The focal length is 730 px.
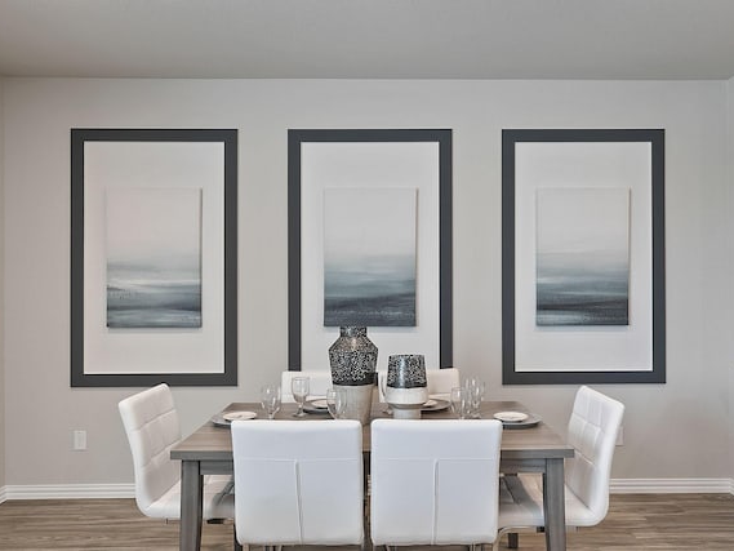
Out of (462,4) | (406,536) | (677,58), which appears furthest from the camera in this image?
(677,58)

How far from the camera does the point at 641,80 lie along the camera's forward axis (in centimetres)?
448

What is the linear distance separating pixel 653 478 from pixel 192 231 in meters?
3.18

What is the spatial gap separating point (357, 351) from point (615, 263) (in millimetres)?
2178

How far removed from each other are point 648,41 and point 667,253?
4.40 ft

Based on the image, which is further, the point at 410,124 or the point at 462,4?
the point at 410,124

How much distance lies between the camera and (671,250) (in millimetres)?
4476

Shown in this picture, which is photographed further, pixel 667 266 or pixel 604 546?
pixel 667 266

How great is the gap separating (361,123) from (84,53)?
5.24 feet

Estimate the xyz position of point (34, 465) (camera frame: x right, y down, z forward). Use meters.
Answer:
(-2.00, 1.14, 4.44)

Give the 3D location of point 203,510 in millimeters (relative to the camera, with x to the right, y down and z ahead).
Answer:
(-629, 902, 2830)

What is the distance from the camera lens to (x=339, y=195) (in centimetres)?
445

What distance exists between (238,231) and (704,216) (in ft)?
9.38

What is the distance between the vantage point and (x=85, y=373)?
4456mm

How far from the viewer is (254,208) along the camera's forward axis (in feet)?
14.7

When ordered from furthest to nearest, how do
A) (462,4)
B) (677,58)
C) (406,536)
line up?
(677,58) → (462,4) → (406,536)

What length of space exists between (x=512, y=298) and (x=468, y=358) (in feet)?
1.48

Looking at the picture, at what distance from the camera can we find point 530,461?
8.67 feet

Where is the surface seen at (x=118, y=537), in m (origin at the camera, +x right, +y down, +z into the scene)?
(-1.27, 1.33, 3.76)

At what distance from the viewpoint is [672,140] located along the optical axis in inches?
177

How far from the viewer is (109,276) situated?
14.6 ft

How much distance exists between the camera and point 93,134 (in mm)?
4471

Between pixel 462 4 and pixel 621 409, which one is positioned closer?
pixel 621 409
